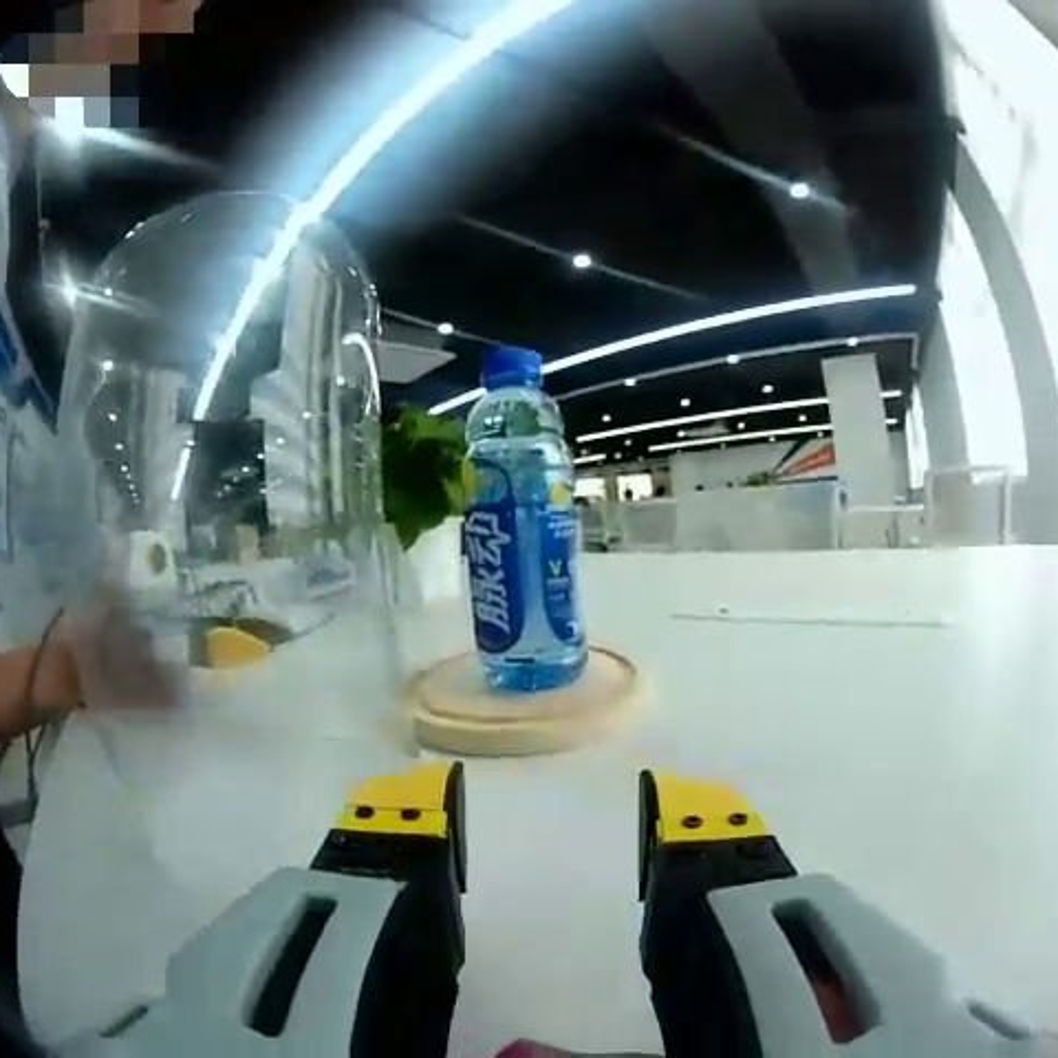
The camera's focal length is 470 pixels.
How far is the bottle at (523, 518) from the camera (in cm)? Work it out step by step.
True size ≈ 6.4 cm
Edge pixels: (467, 523), (577, 515)
Apparent size = sqrt((577 - 467)^2 + (523 - 515)^2) = 110 px
Distance from the camera = focal length * true size / apparent size = 470 * 6.4 / 110 = 27.3 cm
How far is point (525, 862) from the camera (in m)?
0.135
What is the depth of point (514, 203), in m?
2.355
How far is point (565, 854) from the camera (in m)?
0.139
